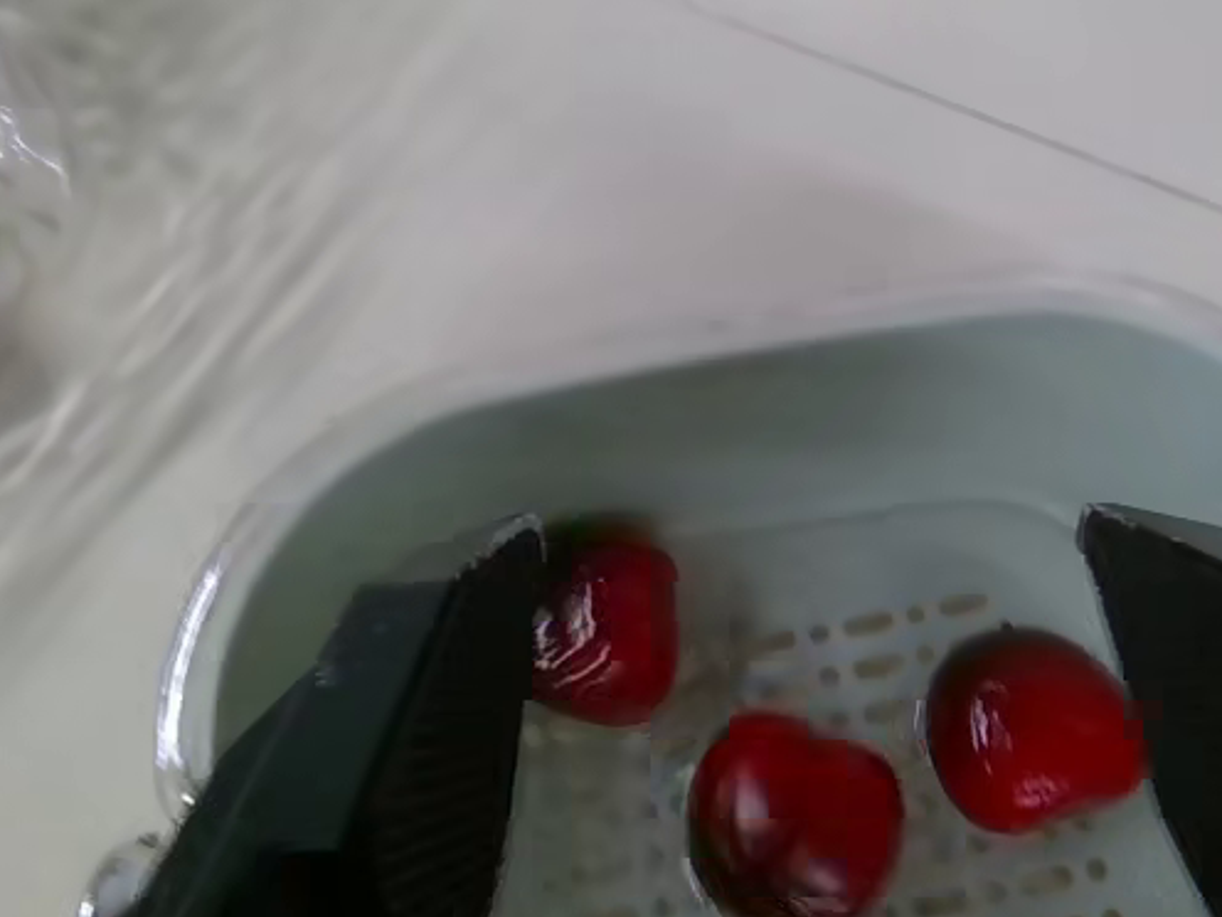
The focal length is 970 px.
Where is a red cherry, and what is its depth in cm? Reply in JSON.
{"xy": [1033, 728], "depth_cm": 14.1}
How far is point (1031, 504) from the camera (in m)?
0.174
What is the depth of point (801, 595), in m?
0.172
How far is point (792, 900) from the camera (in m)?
0.132
